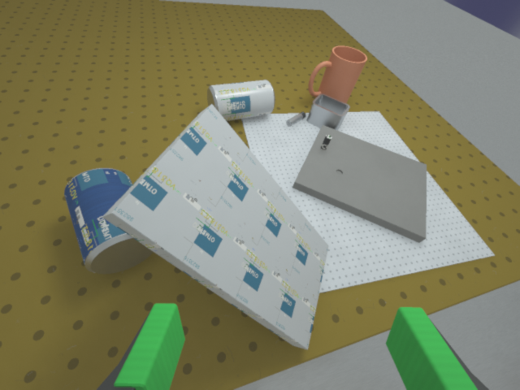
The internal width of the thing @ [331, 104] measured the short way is 4.4 cm.
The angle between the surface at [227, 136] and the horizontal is 43 degrees.
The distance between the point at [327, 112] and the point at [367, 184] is 17.1 cm.
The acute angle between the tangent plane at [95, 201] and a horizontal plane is 4 degrees.
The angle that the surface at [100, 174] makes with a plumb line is 73 degrees.
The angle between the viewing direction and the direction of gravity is 37 degrees.
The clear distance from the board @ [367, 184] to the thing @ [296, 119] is 4.5 cm.
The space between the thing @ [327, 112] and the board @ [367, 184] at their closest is 0.6 cm.
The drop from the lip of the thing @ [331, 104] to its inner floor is 4.0 cm.
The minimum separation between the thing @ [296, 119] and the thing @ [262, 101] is 3.5 cm.
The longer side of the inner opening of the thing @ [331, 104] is 6.2 cm.
